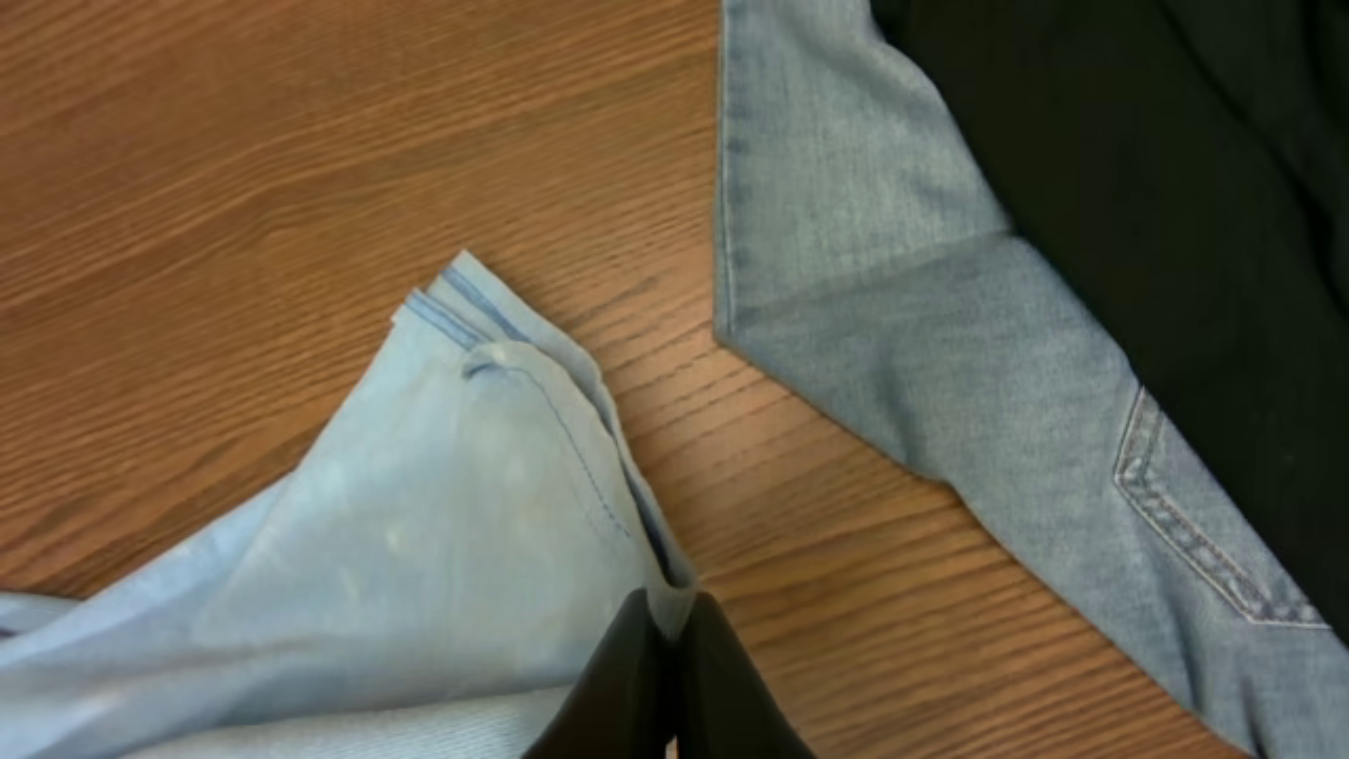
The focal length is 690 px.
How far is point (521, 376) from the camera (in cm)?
26.6
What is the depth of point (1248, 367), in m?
0.230
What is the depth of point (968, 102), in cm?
25.2
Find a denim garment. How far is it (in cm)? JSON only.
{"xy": [892, 304], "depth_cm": 25.5}
